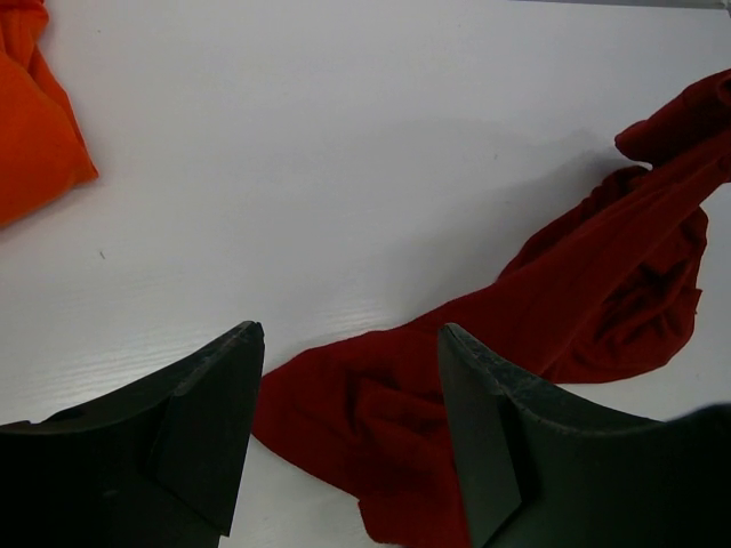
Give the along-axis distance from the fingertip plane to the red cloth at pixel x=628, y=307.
0.164 meters
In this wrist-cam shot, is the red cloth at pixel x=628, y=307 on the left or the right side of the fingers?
right
